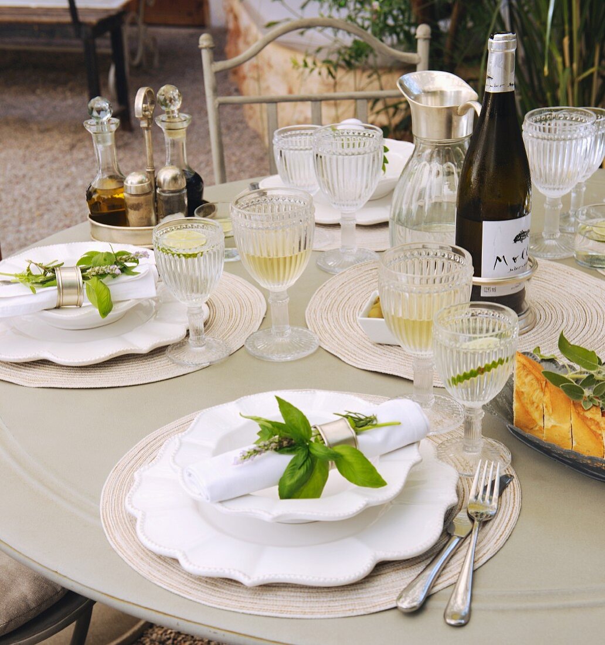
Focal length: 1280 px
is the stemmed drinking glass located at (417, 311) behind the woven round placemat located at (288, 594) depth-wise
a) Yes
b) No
a)
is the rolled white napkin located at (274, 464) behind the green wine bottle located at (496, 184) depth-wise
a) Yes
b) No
b)
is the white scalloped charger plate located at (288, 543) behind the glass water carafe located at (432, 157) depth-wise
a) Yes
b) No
b)
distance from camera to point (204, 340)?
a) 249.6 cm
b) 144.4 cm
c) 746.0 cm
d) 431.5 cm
b)
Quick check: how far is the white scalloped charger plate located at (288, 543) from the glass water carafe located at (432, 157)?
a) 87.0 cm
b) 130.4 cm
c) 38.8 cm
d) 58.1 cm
d)
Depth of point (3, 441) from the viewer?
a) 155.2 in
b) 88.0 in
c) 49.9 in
c)
